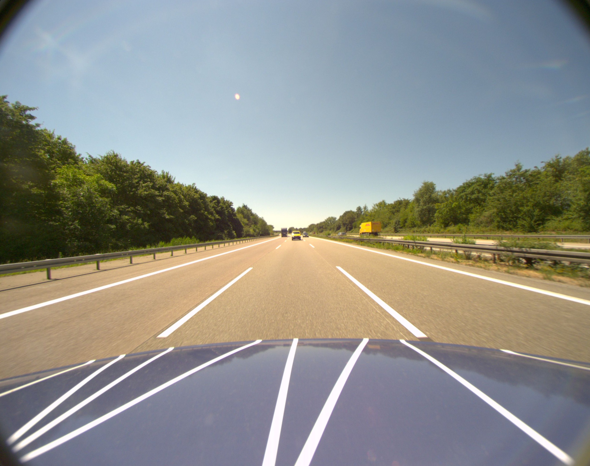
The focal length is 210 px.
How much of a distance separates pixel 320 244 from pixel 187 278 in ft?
65.6

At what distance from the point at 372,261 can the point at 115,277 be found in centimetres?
1195

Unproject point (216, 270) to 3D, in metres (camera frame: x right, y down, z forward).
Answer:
(-3.69, 1.64, 9.63)

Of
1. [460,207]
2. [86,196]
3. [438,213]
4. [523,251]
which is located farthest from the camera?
[438,213]

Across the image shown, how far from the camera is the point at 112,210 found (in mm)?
22159

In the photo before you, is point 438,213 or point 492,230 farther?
point 438,213

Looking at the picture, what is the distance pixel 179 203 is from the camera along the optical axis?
3570cm

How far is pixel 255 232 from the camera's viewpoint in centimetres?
7728

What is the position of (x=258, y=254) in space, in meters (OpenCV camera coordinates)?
(-2.90, 1.52, 15.96)

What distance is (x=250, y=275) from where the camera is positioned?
829 cm

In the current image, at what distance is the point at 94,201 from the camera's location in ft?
57.6

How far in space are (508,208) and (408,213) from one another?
2858 centimetres

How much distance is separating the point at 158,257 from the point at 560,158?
49.3m

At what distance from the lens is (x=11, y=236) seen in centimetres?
1264

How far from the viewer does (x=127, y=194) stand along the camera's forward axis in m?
23.8

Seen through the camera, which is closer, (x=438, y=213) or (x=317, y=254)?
(x=317, y=254)

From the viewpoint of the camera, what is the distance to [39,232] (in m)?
13.9

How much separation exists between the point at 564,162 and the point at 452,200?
14219 millimetres

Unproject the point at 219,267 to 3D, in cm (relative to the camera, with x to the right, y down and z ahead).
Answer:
(-390, 164, 1055)

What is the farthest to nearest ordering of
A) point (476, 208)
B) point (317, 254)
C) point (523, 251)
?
1. point (476, 208)
2. point (317, 254)
3. point (523, 251)

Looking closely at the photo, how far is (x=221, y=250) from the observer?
69.2 feet

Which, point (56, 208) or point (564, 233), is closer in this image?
point (56, 208)

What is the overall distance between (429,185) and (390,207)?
25320 millimetres
